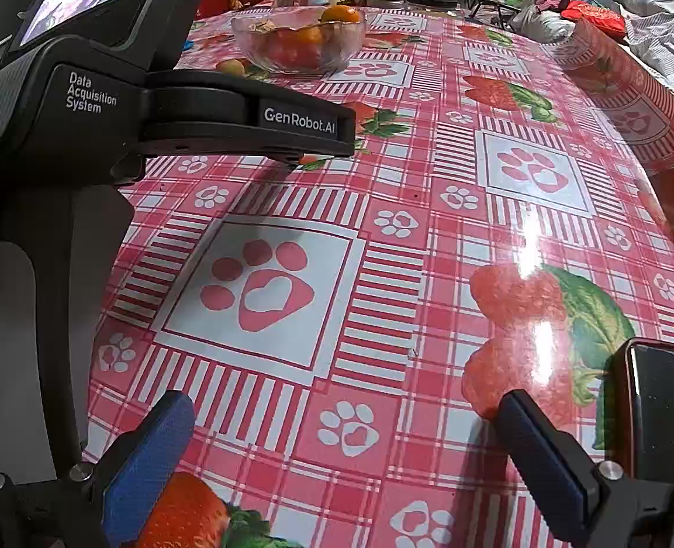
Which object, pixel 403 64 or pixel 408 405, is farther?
pixel 403 64

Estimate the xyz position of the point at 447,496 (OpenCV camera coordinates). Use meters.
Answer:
(0.034, 0.068, 0.091)

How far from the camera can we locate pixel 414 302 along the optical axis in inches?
5.35

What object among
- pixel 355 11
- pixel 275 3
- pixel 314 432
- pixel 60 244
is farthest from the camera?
pixel 275 3

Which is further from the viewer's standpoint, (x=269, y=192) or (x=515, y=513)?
(x=269, y=192)

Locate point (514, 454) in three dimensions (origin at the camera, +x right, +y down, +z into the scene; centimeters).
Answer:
(5.3, 5.4, 8.8)

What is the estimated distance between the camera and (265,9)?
49.3 centimetres

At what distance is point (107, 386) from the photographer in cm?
11.5

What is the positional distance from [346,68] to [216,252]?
9.38 inches

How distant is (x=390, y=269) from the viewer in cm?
14.6

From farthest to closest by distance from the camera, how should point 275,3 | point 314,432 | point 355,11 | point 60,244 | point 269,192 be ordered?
point 275,3 → point 355,11 → point 269,192 → point 314,432 → point 60,244

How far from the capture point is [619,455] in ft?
0.288

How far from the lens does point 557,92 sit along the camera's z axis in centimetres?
28.5

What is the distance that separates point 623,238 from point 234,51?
42.9 centimetres

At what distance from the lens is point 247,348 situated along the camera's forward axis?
0.125 metres

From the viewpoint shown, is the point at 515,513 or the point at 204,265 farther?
the point at 204,265

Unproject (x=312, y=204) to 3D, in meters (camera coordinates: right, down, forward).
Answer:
(-0.012, -0.034, 0.172)

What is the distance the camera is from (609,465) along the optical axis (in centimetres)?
5.8

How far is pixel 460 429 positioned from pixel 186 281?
0.403 feet

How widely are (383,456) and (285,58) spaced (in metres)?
0.293

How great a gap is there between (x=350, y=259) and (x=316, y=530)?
104 mm

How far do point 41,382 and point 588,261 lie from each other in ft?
0.723

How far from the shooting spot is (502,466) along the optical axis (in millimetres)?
95
